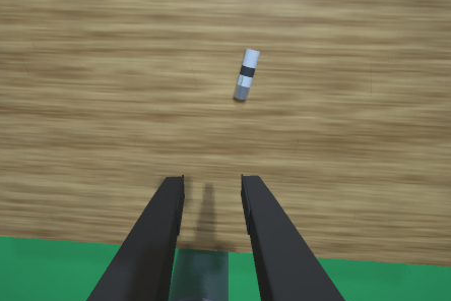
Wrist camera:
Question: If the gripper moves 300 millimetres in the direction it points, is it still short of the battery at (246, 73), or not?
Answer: No.

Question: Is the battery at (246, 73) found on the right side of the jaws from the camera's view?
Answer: Yes.

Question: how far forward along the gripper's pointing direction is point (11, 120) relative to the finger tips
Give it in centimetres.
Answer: Around 19.8 centimetres.

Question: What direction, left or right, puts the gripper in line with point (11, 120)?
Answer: Left.

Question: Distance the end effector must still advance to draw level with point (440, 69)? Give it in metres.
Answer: Around 0.174 metres.

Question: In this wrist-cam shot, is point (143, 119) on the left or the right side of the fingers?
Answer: Left.

